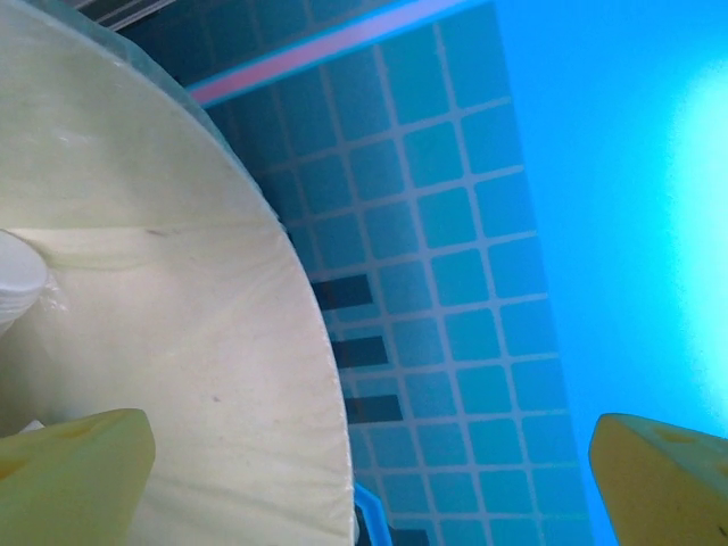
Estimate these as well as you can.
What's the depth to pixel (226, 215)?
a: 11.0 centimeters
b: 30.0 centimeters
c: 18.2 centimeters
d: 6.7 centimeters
c
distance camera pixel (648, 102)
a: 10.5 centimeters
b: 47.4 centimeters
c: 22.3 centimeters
c
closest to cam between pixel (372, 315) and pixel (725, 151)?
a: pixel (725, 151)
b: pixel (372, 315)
a
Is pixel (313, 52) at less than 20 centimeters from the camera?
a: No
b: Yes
a
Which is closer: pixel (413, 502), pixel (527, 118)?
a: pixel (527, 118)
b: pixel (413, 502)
a
